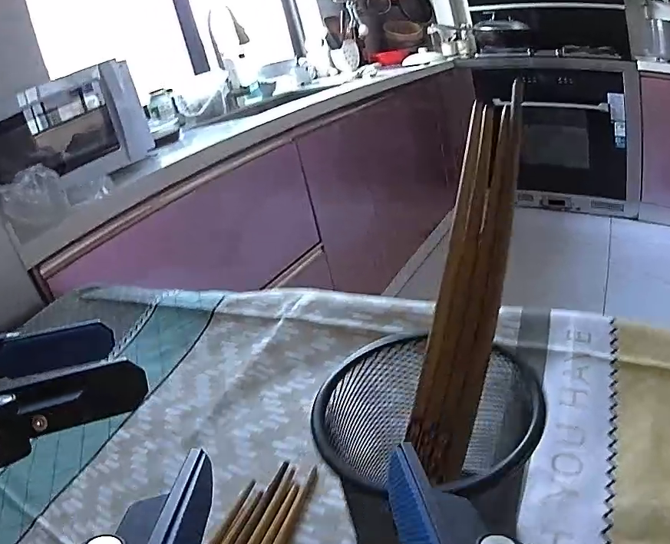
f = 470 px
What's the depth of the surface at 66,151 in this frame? It's 0.822 metres away.
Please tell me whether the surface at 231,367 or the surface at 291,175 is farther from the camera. The surface at 291,175 is more distant.
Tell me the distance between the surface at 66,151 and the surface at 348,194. I'd say 0.825 metres.
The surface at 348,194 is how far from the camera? Around 1.417 metres.
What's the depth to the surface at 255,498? Depth: 0.249 metres.
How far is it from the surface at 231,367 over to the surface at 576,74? My estimate is 2.143 metres.
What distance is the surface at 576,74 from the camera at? Maybe 1.830 metres.
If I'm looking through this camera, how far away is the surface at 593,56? 1.786 metres, roughly.
